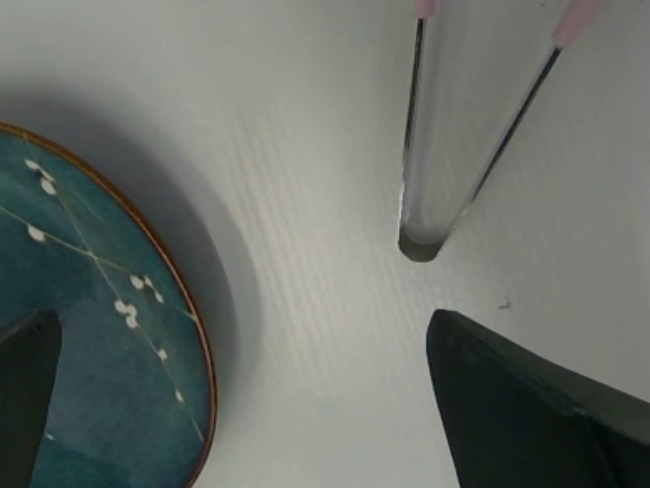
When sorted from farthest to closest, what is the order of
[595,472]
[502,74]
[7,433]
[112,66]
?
[112,66] > [502,74] > [7,433] > [595,472]

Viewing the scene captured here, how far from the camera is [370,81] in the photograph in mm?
232

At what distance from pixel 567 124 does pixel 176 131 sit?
143 mm

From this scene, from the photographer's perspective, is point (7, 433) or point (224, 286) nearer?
point (7, 433)

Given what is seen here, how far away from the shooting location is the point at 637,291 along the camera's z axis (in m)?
0.235

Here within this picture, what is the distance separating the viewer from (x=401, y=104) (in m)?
0.232

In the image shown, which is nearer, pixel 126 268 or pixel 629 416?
pixel 629 416

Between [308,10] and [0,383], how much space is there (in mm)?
168

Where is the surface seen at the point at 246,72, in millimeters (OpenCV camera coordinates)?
(-30, -64, 242)

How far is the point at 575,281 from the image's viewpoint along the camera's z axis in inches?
9.41

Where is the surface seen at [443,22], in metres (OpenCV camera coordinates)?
(0.038, -0.073, 0.219)

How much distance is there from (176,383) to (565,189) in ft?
0.571

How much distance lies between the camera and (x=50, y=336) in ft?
0.458

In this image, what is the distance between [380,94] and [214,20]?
2.64 inches

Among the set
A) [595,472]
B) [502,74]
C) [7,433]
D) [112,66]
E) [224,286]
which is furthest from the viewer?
[224,286]

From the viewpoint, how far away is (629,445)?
0.256 ft

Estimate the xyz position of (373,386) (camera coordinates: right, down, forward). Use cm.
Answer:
(1.9, 5.9, 27.7)

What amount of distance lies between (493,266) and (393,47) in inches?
3.38

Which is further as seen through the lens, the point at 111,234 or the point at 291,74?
the point at 111,234

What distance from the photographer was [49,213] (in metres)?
0.273

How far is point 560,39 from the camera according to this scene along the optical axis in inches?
8.32

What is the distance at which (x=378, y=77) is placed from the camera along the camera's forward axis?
0.757 feet

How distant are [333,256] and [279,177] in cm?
3.7
